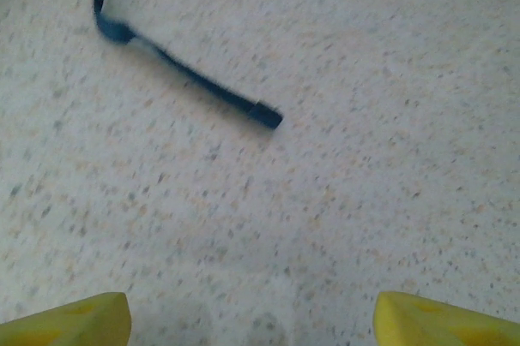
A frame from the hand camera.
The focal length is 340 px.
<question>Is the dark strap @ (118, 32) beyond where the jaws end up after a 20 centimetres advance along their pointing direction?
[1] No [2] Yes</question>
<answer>[1] No</answer>
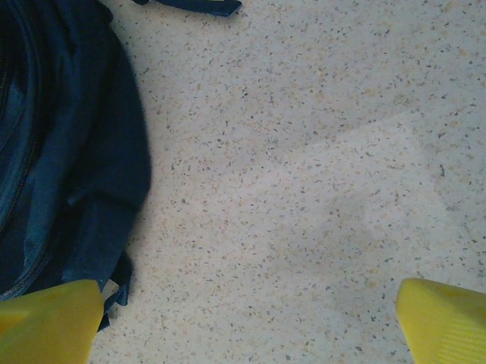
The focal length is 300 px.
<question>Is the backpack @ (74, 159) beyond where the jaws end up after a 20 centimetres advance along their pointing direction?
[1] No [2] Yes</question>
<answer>[1] No</answer>
